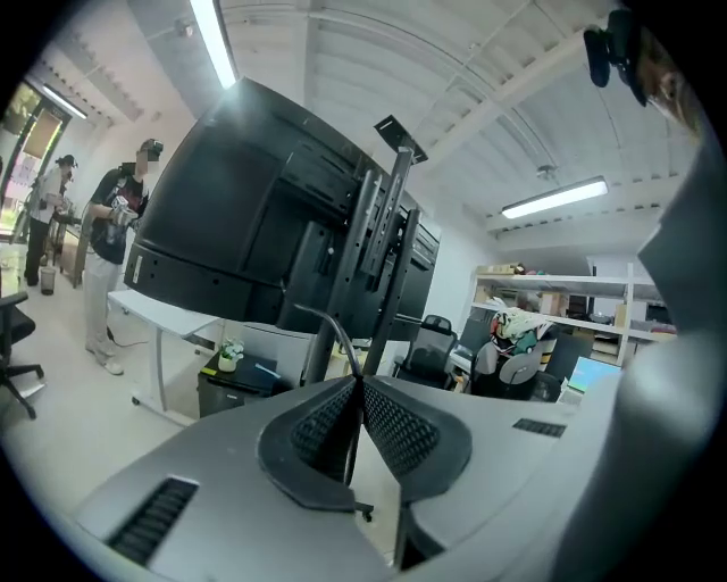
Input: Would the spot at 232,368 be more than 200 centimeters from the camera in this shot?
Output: nope
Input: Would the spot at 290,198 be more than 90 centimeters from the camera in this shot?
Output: nope
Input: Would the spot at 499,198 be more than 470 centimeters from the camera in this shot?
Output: nope
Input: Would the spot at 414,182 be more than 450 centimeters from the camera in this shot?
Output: nope
